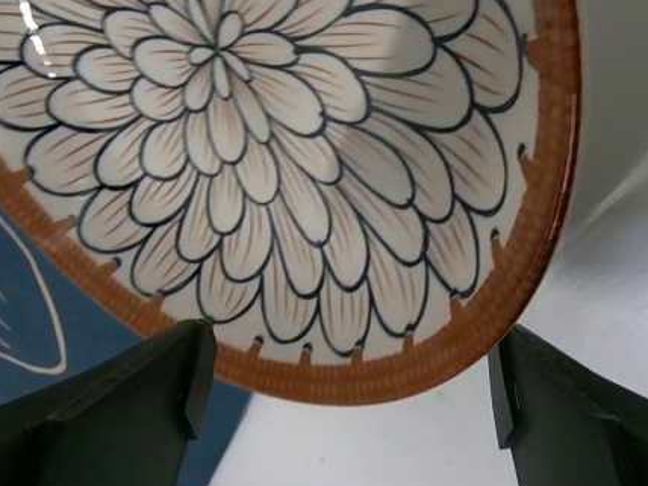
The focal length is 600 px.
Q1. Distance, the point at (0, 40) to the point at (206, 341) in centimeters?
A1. approx 12.1 cm

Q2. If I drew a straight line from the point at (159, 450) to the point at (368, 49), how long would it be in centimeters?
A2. Roughly 9.9 cm.

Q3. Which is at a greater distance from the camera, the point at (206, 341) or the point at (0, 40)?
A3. It's the point at (0, 40).

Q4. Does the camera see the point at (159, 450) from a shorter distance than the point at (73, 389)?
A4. no

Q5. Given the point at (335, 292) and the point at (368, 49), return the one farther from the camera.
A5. the point at (335, 292)

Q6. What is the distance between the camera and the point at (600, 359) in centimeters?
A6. About 16.4 cm.

